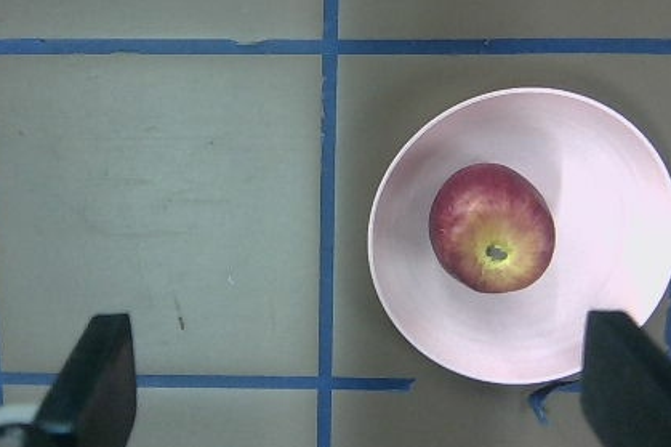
Prompt: Horizontally speaking, is the plate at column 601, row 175 right of the tool tip? Format: JSON
Response: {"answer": true}

Prompt: What's the left-right separation from the fingertips to the apple? In centimeters, please. Round it. Format: JSON Count right as positive.
Response: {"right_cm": 9}

Prompt: Is the apple beyond where the jaws end up after a 10 cm advance along their pointing direction? Format: JSON
Response: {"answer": true}

Prompt: Robot, how far forward along the gripper's pointing direction is the plate from your fingertips? In centimeters, please. Round it. Format: JSON
Response: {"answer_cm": 33}

